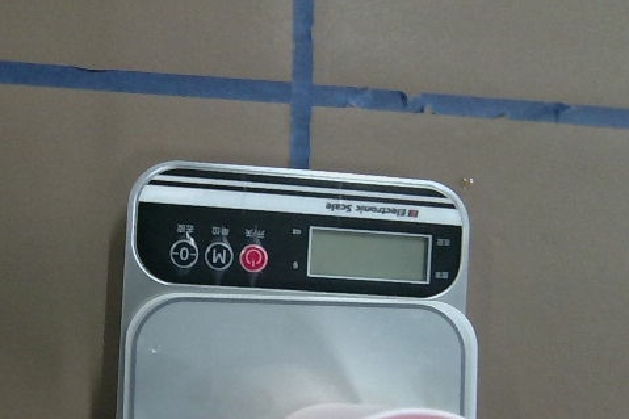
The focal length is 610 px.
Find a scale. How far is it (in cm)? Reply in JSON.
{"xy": [285, 292], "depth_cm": 27.2}
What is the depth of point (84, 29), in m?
0.284
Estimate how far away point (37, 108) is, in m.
0.285
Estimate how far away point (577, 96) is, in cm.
31.8
